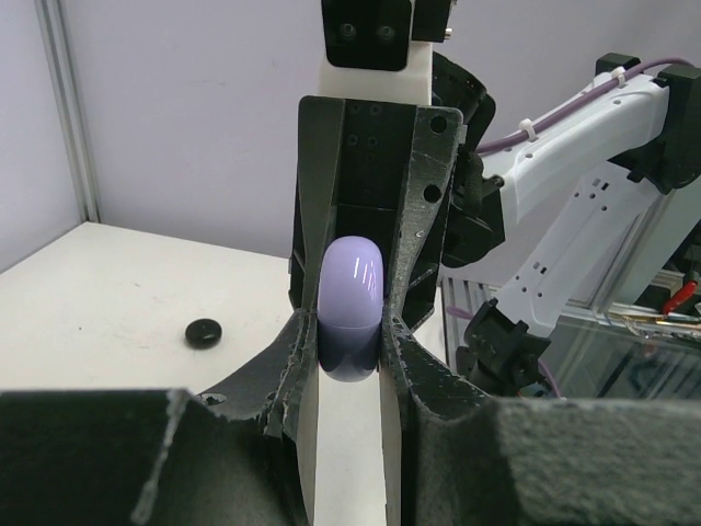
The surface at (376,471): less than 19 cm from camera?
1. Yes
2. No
2. No

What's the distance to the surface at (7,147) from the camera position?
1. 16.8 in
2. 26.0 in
2. 26.0 in

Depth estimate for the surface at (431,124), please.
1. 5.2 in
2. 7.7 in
2. 7.7 in

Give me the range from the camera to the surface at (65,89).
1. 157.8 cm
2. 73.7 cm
2. 73.7 cm

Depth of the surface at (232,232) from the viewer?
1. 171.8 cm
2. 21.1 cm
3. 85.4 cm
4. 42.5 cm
3. 85.4 cm

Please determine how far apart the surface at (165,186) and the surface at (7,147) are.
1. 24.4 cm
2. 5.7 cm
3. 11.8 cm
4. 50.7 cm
1. 24.4 cm

